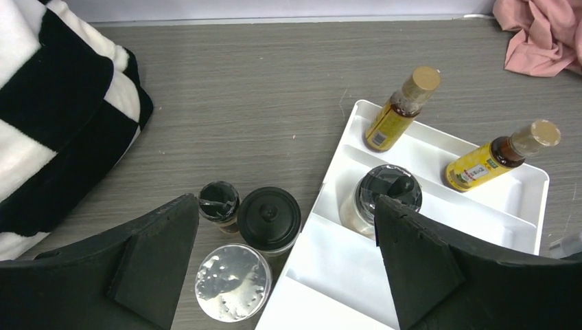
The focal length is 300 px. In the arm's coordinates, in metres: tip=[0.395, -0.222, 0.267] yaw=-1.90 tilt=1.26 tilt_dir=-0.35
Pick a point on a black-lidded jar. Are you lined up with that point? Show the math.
Black-lidded jar: at (270, 217)
Spot straight below the gripper: (278, 242)
Gap right in the image ≈ -0.009 m
Gap up in the image ≈ 0.022 m
Image right, in the arm's axes = (cos(yaw), sin(yaw)) = (cos(-1.90), sin(-1.90)) = (-0.323, -0.946)
Image up, in the arm's axes = (-sin(yaw), cos(yaw)) = (0.946, -0.323)
Move = gap right × image right + gap up × image up = -0.009 × (-0.323, -0.946) + 0.022 × (0.946, -0.323) = (0.024, 0.001) m
Target = tip + move = (0.395, -0.222) + (0.024, 0.001) = (0.419, -0.221) m
Length of the move = √(0.024² + 0.001²) = 0.024 m
Lined up (within 0.02 m)? 0.024 ≥ 0.02, so no
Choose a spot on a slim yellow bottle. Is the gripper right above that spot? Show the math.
Slim yellow bottle: at (401, 113)
Spot straight below the gripper: (278, 242)
Gap right in the image ≈ 0.135 m
Gap up in the image ≈ 0.140 m
Image right, in the arm's axes = (cos(yaw), sin(yaw)) = (cos(-1.90), sin(-1.90)) = (-0.323, -0.946)
Image up, in the arm's axes = (-sin(yaw), cos(yaw)) = (0.946, -0.323)
Move = gap right × image right + gap up × image up = 0.135 × (-0.323, -0.946) + 0.140 × (0.946, -0.323) = (0.089, -0.173) m
Target = tip + move = (0.395, -0.222) + (0.089, -0.173) = (0.484, -0.395) m
Length of the move = √(0.089² + (-0.173)²) = 0.195 m
Lined up (within 0.02 m)? 0.195 ≥ 0.02, so no
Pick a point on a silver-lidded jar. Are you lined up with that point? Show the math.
Silver-lidded jar: at (231, 282)
Spot straight below the gripper: (278, 242)
Gap right in the image ≈ -0.036 m
Gap up in the image ≈ -0.036 m
Image right, in the arm's axes = (cos(yaw), sin(yaw)) = (cos(-1.90), sin(-1.90)) = (-0.323, -0.946)
Image up, in the arm's axes = (-sin(yaw), cos(yaw)) = (0.946, -0.323)
Move = gap right × image right + gap up × image up = -0.036 × (-0.323, -0.946) + (-0.036) × (0.946, -0.323) = (-0.022, 0.046) m
Target = tip + move = (0.395, -0.222) + (-0.022, 0.046) = (0.373, -0.176) m
Length of the move = √((-0.022)² + 0.046²) = 0.051 m
Lined up (within 0.02 m)? 0.051 ≥ 0.02, so no
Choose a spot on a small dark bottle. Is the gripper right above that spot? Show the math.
Small dark bottle: at (217, 201)
Spot straight below the gripper: (278, 242)
Gap right in the image ≈ -0.059 m
Gap up in the image ≈ 0.038 m
Image right, in the arm's axes = (cos(yaw), sin(yaw)) = (cos(-1.90), sin(-1.90)) = (-0.323, -0.946)
Image up, in the arm's axes = (-sin(yaw), cos(yaw)) = (0.946, -0.323)
Move = gap right × image right + gap up × image up = -0.059 × (-0.323, -0.946) + 0.038 × (0.946, -0.323) = (0.055, 0.044) m
Target = tip + move = (0.395, -0.222) + (0.055, 0.044) = (0.450, -0.178) m
Length of the move = √(0.055² + 0.044²) = 0.070 m
Lined up (within 0.02 m)? 0.070 ≥ 0.02, so no
